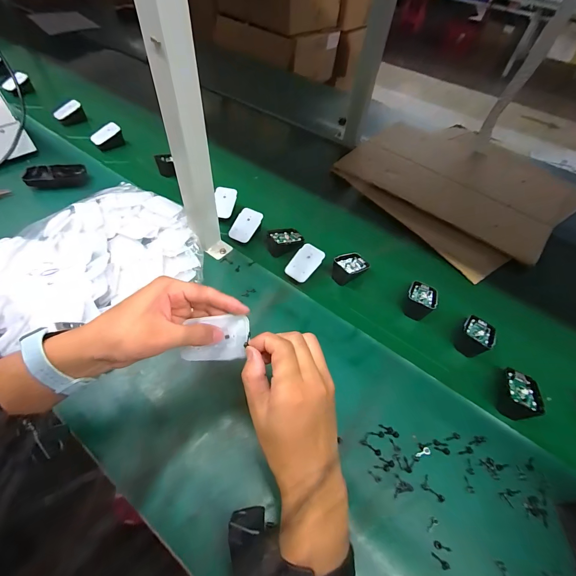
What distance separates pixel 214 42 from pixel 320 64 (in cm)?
60.4

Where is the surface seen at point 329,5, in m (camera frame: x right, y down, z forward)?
(0.205, -1.412, 1.494)

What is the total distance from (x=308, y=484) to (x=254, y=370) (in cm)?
10.3

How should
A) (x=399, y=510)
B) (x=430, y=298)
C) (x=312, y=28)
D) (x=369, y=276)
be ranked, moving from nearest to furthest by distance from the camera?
(x=399, y=510) → (x=430, y=298) → (x=369, y=276) → (x=312, y=28)

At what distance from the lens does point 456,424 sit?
15.47 inches

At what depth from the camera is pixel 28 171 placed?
0.63 metres

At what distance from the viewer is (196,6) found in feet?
5.21

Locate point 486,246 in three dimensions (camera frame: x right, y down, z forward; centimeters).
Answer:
(40.4, -8.4, 61.0)

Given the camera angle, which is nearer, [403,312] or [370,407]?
[370,407]

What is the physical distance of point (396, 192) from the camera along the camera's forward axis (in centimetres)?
69.8

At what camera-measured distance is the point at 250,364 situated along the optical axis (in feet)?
0.91

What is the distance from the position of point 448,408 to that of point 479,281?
0.27 meters

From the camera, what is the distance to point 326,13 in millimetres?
1525

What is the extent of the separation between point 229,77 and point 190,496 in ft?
3.83

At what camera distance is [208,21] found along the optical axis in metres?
1.61

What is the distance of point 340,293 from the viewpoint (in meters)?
0.54

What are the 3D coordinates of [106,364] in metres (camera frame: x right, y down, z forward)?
(-0.173, 0.073, 0.285)

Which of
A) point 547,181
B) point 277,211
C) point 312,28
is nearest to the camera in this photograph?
point 277,211

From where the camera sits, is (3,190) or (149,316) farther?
(3,190)

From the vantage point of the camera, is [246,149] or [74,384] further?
[246,149]

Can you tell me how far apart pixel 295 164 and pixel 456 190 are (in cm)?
53.2

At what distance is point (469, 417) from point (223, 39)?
200.4cm

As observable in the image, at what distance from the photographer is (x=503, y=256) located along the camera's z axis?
604mm
